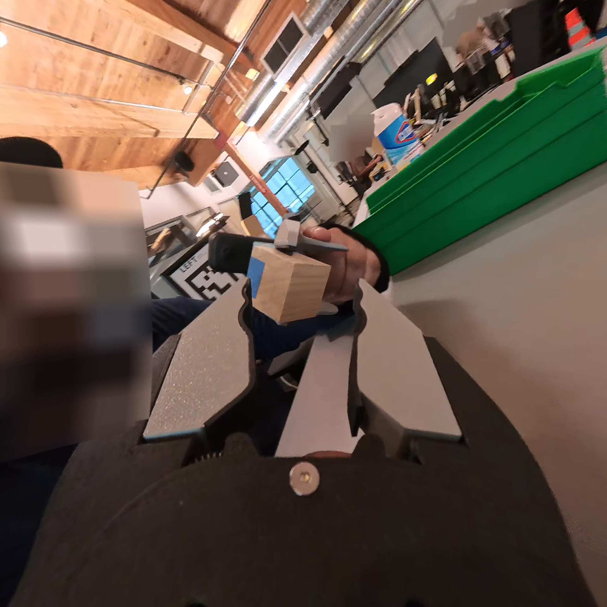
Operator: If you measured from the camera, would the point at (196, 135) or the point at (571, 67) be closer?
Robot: The point at (571, 67)
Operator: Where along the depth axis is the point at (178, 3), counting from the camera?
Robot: 9.1ft
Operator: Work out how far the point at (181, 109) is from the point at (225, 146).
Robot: 3.0ft
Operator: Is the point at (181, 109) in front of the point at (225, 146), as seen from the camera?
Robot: Yes
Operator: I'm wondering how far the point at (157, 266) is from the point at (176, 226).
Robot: 2.9ft
